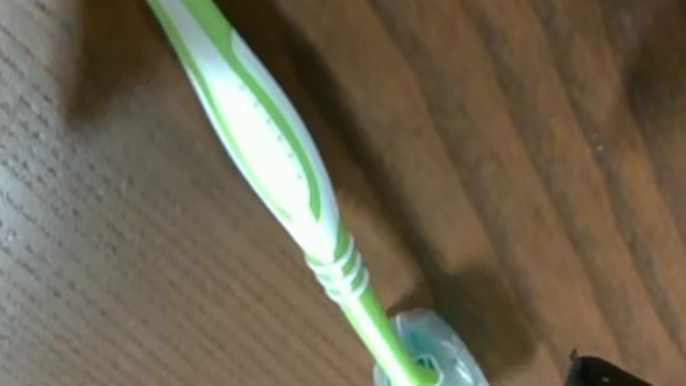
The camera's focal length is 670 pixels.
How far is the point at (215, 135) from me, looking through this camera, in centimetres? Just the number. 12.0
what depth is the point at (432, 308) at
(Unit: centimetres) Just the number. 15.3
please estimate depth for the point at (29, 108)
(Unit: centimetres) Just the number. 11.0
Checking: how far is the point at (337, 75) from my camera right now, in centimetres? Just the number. 11.8
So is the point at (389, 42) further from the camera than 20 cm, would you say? No.
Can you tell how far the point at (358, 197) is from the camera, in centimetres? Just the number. 13.3
